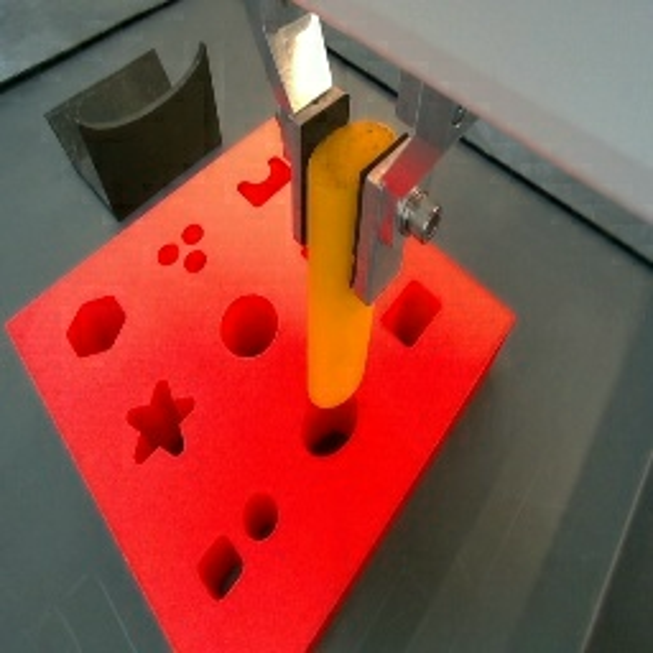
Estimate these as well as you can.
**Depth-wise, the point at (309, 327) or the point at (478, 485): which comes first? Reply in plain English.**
The nearer one is the point at (309, 327).

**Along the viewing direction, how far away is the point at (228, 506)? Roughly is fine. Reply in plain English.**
20 centimetres from the camera.

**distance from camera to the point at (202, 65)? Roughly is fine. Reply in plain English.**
Roughly 35 centimetres from the viewpoint.

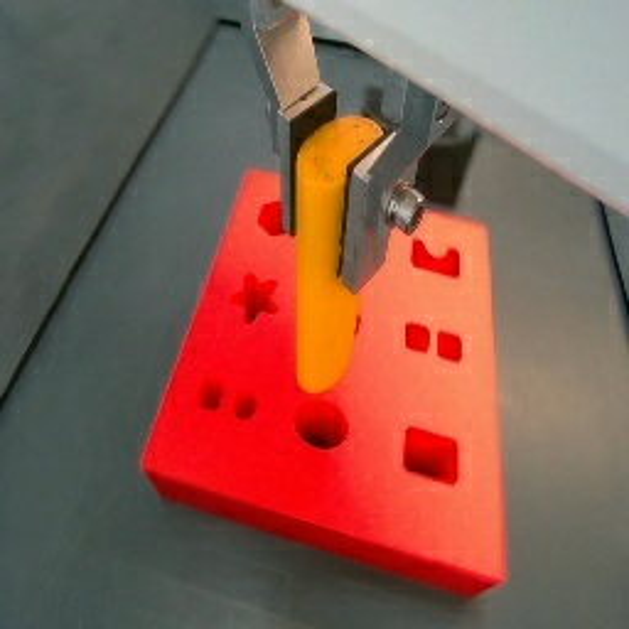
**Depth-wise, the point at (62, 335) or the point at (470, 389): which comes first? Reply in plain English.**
The nearer one is the point at (470, 389).

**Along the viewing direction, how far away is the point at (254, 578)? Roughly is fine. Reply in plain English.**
26 centimetres from the camera.

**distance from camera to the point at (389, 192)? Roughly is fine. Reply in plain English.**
Roughly 11 centimetres from the viewpoint.

